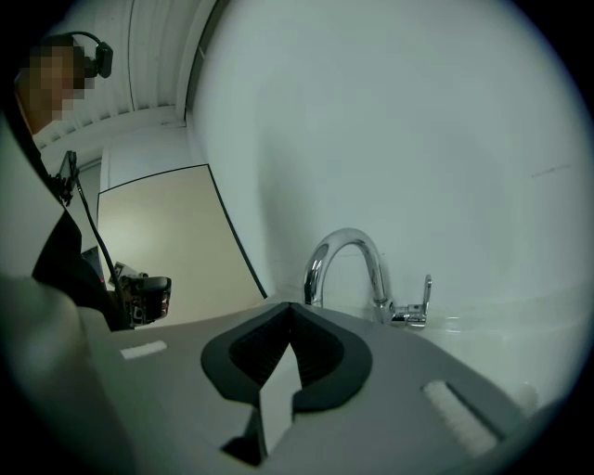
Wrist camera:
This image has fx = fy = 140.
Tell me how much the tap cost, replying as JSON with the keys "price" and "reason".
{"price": null, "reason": "The price can't be told from the photo."}
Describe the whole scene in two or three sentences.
A wide-angle view looks past a grey gripper with a dark, pointed opening toward a curved chrome faucet in front of a plain pale wall. On the left, a person with a blurred face wears a head-mounted device, and some dark equipment with a cable is near them. A beige panel with a dark edge stands behind that equipment.
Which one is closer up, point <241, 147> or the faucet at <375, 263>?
the faucet at <375, 263>
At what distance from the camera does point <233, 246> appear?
It's about 88.2 centimetres away.
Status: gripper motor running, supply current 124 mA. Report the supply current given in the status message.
The supply current is 124 mA.
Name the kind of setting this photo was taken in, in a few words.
Indoors, at a sink area
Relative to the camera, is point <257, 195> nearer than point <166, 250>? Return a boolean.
true
